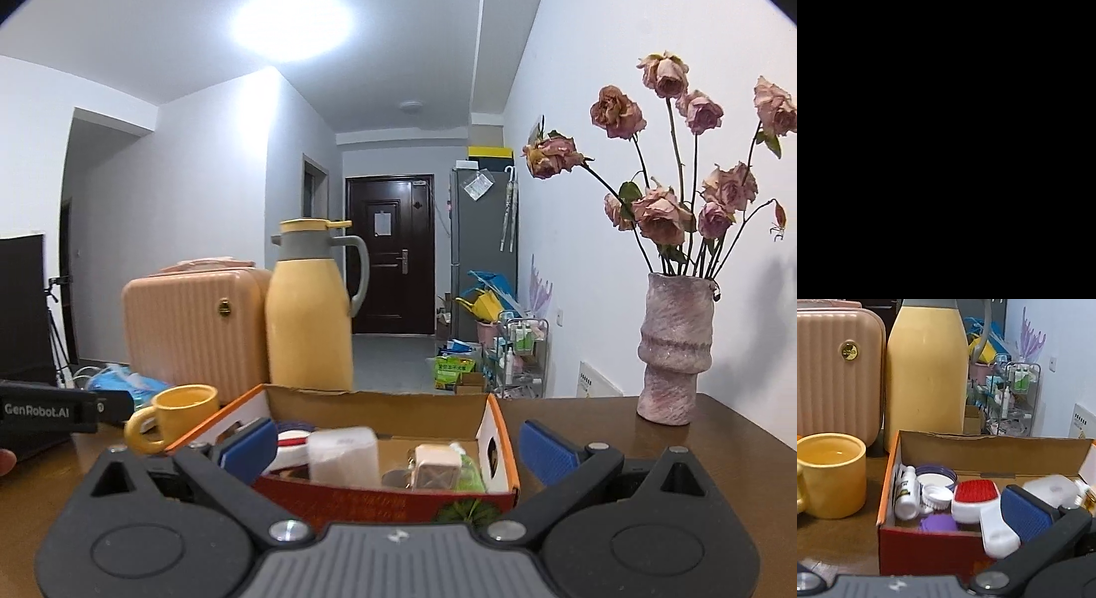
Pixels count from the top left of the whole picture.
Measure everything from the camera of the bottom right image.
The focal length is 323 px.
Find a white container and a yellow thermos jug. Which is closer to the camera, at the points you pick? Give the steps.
White container: at (1051, 487), depth ≈ 30.1 cm
Yellow thermos jug: at (926, 363), depth ≈ 48.6 cm
Depths: 30.1 < 48.6
Closer to the camera: white container
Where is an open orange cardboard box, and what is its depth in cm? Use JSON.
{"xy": [991, 449], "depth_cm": 47.3}
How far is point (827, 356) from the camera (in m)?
0.48
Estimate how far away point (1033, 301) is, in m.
2.12
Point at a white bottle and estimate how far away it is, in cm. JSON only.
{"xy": [907, 494], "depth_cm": 36.6}
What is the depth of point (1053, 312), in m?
1.79
